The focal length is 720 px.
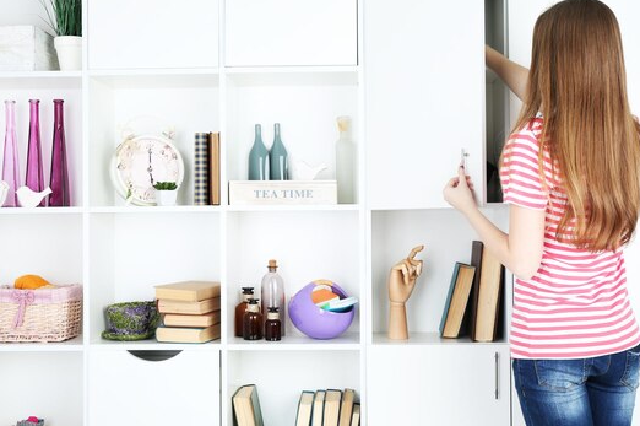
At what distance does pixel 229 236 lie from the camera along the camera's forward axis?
2.43m

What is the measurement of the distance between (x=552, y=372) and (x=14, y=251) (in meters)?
2.02

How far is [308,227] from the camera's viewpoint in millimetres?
2644

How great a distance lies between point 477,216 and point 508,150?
265 mm

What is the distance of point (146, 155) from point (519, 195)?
4.77 feet

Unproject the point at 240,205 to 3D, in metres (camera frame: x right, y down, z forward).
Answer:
(-0.26, -0.02, 2.37)

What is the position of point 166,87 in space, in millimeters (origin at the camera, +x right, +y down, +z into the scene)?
(-565, -460, 2653)

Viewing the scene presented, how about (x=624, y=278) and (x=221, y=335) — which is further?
(x=221, y=335)

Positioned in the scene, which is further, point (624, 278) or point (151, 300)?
point (151, 300)

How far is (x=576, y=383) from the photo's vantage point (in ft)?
5.10

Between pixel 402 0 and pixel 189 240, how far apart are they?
115cm

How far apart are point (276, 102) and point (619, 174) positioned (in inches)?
56.1

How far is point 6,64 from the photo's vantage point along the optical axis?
2470 millimetres

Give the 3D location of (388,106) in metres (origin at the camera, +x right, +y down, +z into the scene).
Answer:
(0.22, -0.34, 2.29)

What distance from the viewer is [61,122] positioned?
2.59 m

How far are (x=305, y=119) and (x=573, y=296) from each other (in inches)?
52.9

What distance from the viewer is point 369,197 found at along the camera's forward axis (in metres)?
2.31

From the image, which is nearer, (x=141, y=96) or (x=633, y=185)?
(x=633, y=185)

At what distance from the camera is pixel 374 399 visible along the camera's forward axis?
228cm

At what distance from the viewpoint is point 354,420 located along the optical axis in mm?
2377

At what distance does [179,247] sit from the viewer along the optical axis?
2671mm
